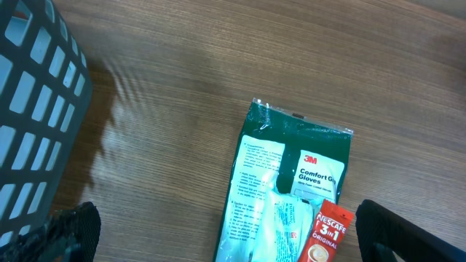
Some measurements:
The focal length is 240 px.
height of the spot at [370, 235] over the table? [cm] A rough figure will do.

20 centimetres

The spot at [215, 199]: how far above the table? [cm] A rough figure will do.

0 centimetres

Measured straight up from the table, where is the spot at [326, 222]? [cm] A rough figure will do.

5 centimetres

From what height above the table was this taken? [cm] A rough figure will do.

28 centimetres

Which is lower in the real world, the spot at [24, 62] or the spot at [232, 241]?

the spot at [232, 241]

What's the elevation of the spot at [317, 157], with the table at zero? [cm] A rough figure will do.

2 centimetres

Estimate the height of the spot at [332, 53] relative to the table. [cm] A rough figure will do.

0 centimetres

